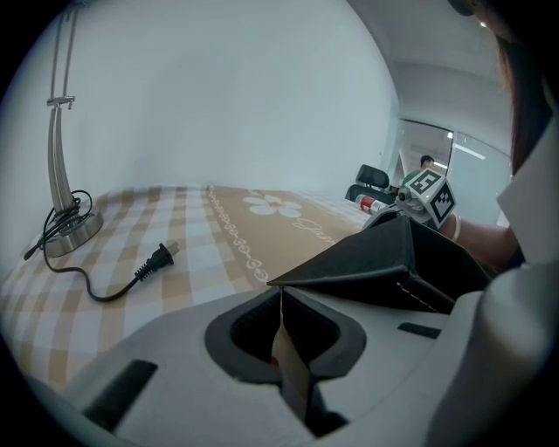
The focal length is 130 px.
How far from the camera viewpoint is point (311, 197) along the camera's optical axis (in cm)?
56.6

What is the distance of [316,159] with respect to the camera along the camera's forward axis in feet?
2.19

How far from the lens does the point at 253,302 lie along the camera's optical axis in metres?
0.08

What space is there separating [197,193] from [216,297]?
34.9 cm

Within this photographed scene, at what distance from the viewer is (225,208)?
0.31m

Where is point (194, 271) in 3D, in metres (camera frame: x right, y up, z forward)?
(-0.100, -0.058, 0.133)

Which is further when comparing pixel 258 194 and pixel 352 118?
pixel 352 118

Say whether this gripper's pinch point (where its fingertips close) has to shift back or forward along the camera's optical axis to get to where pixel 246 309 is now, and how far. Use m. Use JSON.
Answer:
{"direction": "back", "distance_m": 0.040}

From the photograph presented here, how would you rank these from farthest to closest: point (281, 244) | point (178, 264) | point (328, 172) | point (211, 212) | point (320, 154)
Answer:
point (328, 172) > point (320, 154) > point (211, 212) > point (281, 244) > point (178, 264)

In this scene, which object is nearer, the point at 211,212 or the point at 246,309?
the point at 246,309

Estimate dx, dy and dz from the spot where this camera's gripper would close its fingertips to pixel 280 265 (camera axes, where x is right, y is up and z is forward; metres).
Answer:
(-0.006, -0.005, 0.060)

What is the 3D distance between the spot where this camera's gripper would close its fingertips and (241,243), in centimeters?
11.3

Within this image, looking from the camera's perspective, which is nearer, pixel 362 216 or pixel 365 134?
pixel 362 216

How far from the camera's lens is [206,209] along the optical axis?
285 millimetres

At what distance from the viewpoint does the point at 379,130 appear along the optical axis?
1.04 m

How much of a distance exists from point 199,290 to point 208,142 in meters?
0.42

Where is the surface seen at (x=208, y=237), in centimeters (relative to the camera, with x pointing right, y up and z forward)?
(-11.5, -2.4, 19.6)

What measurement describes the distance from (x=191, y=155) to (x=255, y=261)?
39.1cm

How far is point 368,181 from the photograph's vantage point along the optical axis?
1111 millimetres

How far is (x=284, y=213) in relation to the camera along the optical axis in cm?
34.1

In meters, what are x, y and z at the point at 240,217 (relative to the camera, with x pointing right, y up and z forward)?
(-0.084, 0.010, 0.276)

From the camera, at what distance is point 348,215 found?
17.05 inches

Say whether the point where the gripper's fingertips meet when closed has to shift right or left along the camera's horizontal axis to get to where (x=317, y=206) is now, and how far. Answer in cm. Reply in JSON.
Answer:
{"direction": "right", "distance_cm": 12.7}

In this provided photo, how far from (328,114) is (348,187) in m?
0.65

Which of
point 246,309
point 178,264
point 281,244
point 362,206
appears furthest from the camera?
point 362,206

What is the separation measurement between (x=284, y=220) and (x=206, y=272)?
0.20 metres

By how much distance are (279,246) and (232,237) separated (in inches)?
3.11
